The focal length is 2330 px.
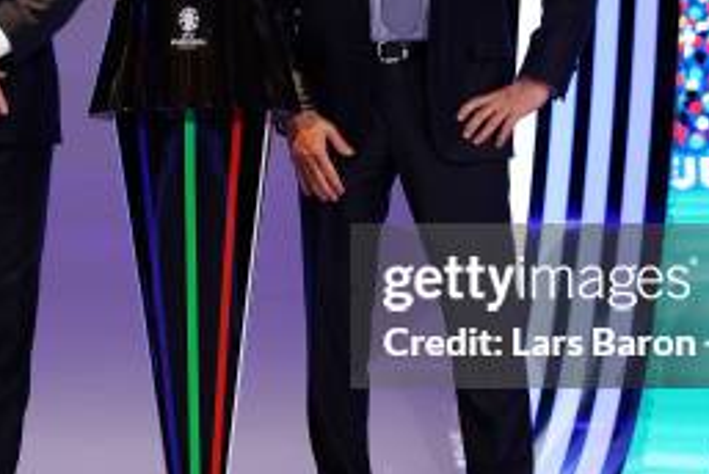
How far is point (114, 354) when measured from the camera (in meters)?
4.84

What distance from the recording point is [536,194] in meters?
4.82

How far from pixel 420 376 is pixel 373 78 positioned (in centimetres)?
141

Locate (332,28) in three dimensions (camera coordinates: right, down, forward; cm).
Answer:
(-3, -32, 363)

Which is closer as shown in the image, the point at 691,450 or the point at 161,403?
the point at 161,403

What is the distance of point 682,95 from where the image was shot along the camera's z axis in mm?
5550

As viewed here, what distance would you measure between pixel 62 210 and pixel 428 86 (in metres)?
1.44

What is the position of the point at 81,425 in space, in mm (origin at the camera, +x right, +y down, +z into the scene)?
(-567, 393, 4843)

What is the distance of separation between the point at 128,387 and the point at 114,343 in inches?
3.8

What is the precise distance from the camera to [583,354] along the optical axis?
489 centimetres

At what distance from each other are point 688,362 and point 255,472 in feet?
3.13

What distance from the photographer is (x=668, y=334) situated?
5.04 m

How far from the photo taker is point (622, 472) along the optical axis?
15.8ft

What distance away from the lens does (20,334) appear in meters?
3.59

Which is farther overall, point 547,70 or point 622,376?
point 622,376

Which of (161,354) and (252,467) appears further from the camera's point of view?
(252,467)

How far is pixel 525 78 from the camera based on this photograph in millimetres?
3623

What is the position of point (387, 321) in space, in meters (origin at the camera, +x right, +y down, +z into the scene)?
(0.07, 0.17, 4.78)

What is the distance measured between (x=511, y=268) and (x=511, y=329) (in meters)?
0.10

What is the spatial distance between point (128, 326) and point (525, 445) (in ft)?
4.57

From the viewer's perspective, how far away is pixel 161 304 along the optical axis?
137 inches
